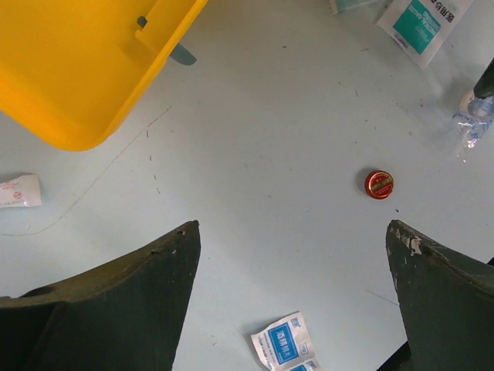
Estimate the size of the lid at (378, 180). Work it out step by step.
Physical span ≈ 2.5 cm
Edge pixels: (378, 170), (378, 199)
Apparent span = 199 - 170 = 29 px
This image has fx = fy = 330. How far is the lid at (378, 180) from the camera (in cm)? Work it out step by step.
Depth = focal length × physical span / apparent span = 330 × 2.5 / 29 = 28.4 cm
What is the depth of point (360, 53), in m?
0.285
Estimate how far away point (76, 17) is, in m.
0.176
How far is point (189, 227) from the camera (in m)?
0.135
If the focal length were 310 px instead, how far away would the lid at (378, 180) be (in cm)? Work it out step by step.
Depth = focal length × physical span / apparent span = 310 × 2.5 / 29 = 26.7 cm
